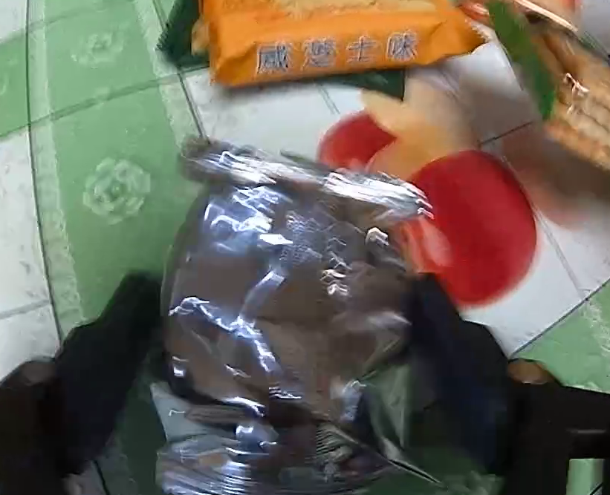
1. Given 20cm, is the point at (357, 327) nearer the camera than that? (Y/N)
Y
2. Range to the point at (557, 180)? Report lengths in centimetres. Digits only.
15.3
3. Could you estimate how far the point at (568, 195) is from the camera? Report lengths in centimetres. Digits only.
15.1
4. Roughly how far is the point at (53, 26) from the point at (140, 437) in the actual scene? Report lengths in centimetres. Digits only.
16.9
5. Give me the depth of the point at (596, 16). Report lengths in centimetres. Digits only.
19.9
